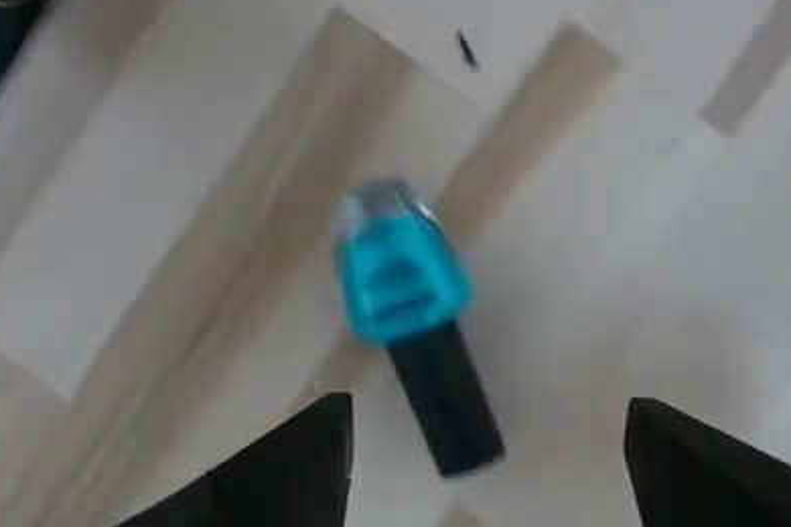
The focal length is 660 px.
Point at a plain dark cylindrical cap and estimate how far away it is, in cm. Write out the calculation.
Position in the image: (430, 355)
Opposite edges: (422, 336), (476, 469)
Span in the image = √((476 - 422)² + (469 - 336)²) = 144 px
Physical span ≈ 3.1 cm
Distance = focal length · physical span / span in the image = 660 · 3.1 / 144 = 14.2 cm
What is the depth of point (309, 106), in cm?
14.7
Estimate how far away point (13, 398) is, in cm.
15.8
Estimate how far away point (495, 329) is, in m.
0.15
